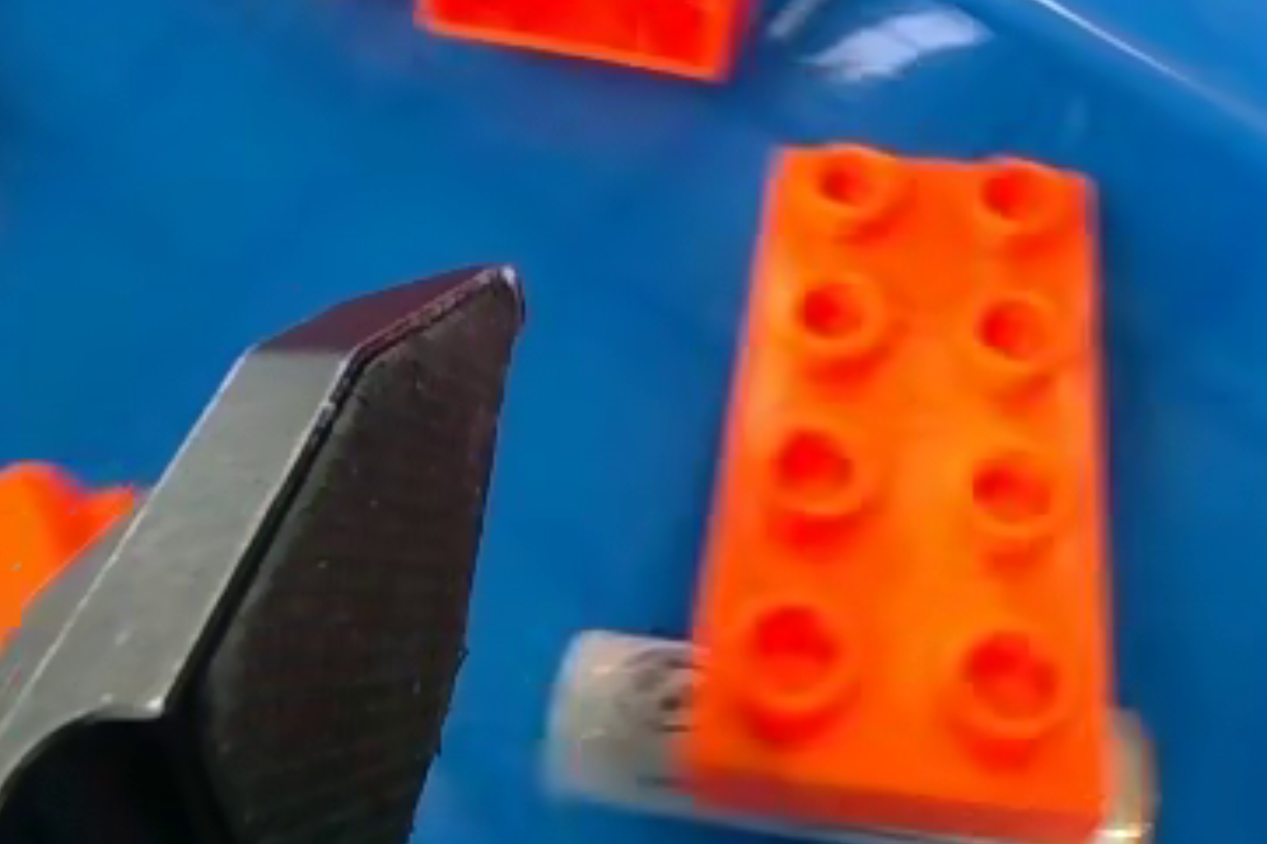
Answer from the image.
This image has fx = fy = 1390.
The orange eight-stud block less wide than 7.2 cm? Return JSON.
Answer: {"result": true}
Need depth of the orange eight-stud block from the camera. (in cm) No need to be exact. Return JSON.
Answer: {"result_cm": 12}
